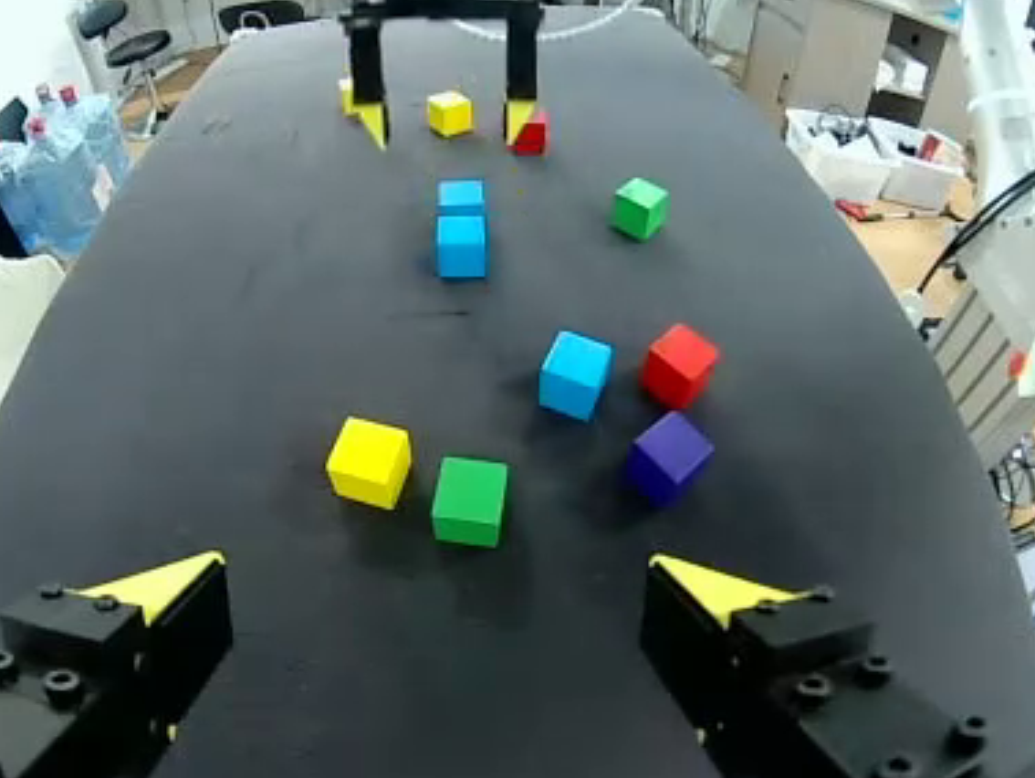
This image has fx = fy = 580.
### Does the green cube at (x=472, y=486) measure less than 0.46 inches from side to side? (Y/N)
N.

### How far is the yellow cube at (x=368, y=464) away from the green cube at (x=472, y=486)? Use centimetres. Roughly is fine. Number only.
5

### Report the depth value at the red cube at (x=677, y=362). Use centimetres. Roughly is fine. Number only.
29

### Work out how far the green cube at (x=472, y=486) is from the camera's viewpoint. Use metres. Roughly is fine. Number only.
0.25

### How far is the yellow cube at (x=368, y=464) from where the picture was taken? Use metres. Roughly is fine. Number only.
0.26

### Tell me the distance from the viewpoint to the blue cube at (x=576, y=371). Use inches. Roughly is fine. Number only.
11

